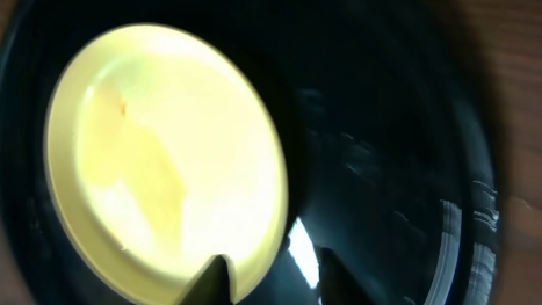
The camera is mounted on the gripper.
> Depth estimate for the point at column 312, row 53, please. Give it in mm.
It's about 202 mm away.
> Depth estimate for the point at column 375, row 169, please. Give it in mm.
Approximately 201 mm.
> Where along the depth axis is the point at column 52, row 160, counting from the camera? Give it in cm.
That's 27.9 cm.
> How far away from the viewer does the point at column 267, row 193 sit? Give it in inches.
8.9 in from the camera.
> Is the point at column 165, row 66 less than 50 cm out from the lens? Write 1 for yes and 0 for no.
1
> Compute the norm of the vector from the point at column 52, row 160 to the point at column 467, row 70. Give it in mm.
Roughly 280 mm in a straight line.
